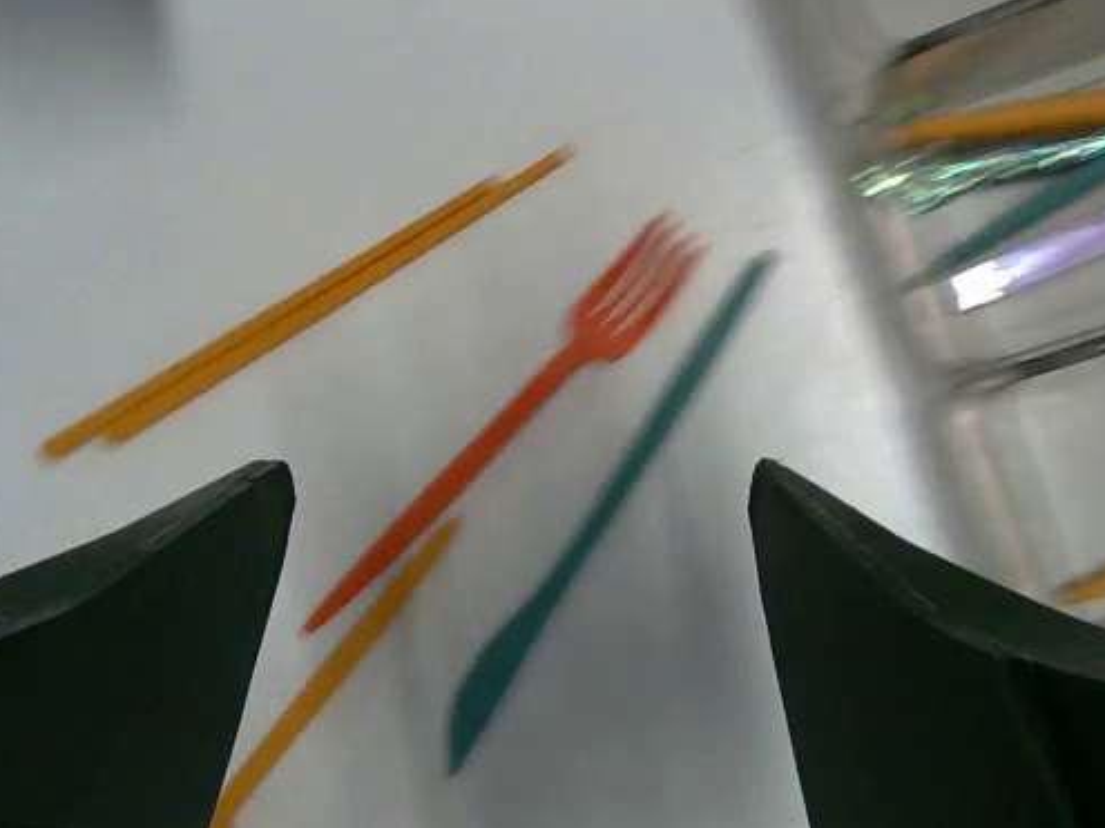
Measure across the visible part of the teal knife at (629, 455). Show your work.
Actual size ≈ 18.0 cm
Edge pixels: (448, 743), (753, 260)
Size in the image = √((753 − 448)² + (743 − 260)²) = 571 px
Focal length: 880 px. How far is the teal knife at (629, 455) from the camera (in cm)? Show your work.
Depth = focal length × actual size / size in the image = 880 × 18.0 / 571 = 27.7 cm
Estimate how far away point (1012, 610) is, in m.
0.086
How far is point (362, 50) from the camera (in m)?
0.293
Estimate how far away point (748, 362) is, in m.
0.264
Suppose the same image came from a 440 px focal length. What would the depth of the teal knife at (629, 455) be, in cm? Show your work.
Depth = focal length × actual size / size in the image = 440 × 18.0 / 571 = 13.9 cm
